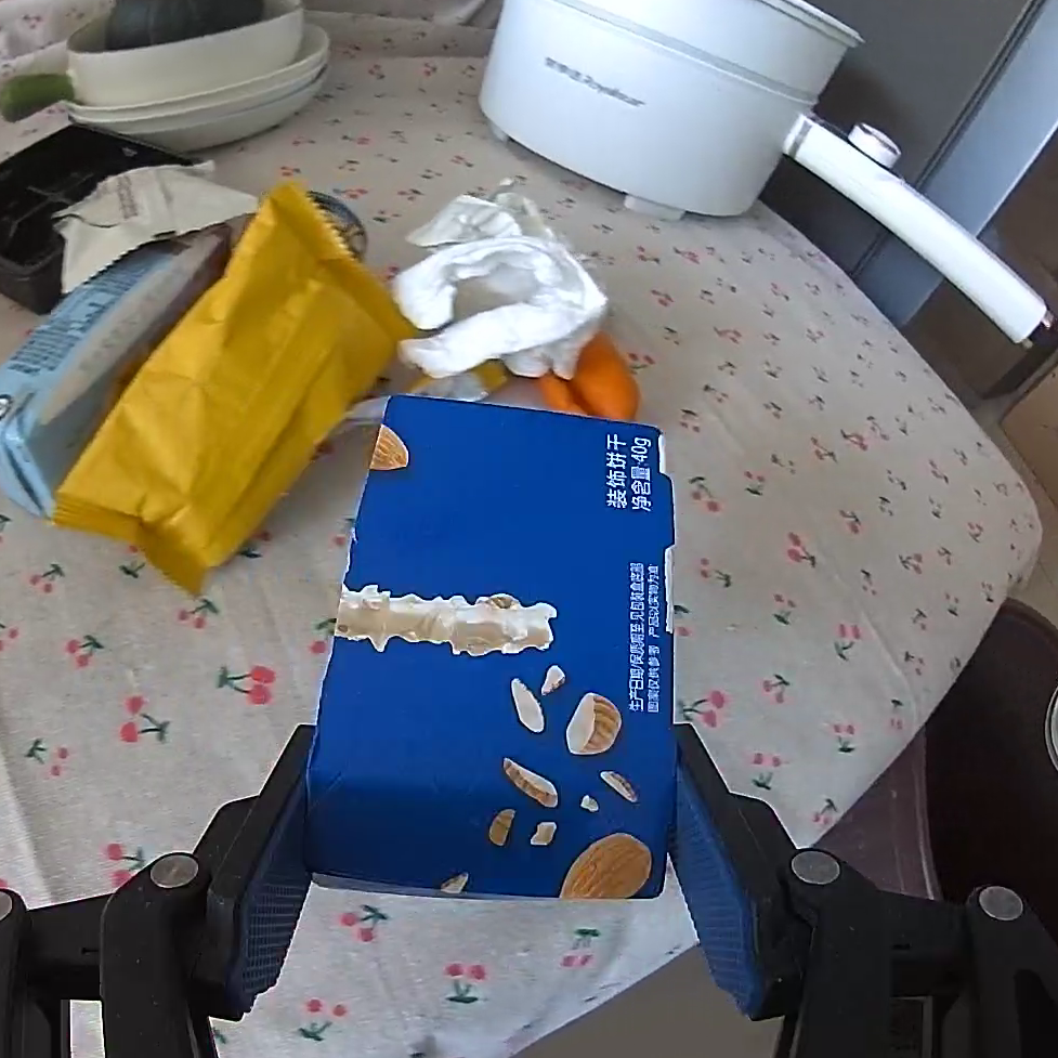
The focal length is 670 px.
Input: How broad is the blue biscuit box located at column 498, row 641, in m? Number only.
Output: 0.056
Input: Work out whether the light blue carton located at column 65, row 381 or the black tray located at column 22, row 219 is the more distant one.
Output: black tray
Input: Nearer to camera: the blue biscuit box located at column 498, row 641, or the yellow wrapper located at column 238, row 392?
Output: blue biscuit box
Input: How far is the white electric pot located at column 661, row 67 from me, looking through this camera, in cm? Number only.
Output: 28.7
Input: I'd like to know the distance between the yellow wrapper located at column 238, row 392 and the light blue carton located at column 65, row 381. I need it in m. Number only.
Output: 0.057
